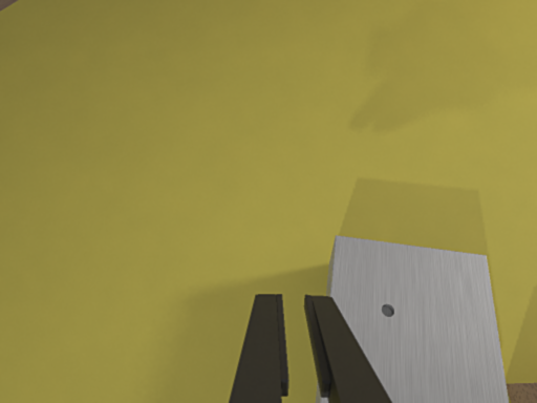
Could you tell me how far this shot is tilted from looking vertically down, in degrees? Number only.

31

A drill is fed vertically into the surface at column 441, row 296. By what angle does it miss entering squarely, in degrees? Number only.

0

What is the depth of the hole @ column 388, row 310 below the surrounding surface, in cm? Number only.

0.5

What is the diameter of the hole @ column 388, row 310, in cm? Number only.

0.6

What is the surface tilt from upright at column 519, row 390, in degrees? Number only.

0

